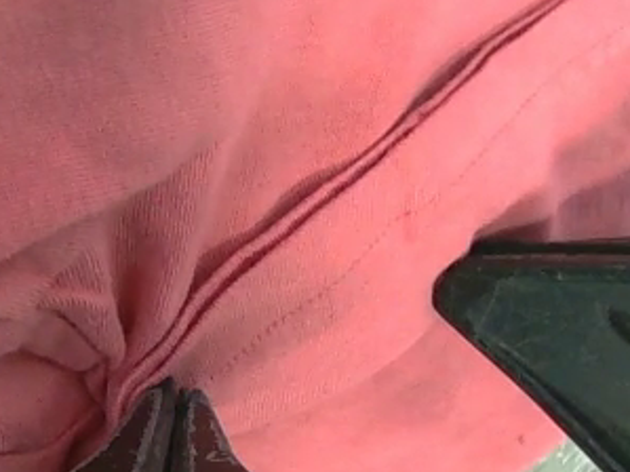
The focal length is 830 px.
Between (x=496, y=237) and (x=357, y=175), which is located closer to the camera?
(x=357, y=175)

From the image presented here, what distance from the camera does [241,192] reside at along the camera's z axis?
13.9 centimetres

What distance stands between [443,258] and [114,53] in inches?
3.65

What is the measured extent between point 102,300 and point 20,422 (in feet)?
0.080

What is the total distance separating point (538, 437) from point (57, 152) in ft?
0.573

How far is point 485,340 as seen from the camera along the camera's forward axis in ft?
0.588

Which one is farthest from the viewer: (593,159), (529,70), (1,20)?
(593,159)

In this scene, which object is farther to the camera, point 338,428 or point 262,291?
point 338,428

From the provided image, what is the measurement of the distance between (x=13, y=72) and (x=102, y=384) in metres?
0.057

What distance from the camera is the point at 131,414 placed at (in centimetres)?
12.3

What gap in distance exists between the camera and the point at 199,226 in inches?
5.20

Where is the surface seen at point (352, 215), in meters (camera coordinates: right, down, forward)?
(0.007, -0.003, 0.154)

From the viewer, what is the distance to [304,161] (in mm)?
145

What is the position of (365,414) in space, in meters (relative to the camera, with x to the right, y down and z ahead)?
(0.011, 0.041, 0.191)

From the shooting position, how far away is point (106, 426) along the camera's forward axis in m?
0.138

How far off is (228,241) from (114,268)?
0.023 metres

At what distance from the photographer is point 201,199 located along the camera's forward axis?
13.0cm

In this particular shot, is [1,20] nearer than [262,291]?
Yes

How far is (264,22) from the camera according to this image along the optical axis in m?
0.124

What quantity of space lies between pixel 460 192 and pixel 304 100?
4.6 cm

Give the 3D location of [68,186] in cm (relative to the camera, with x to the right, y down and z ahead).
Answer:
(-3.3, -0.7, 11.0)

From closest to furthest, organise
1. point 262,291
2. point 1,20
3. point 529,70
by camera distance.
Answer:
point 1,20
point 262,291
point 529,70

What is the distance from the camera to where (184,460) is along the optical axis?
0.340 ft
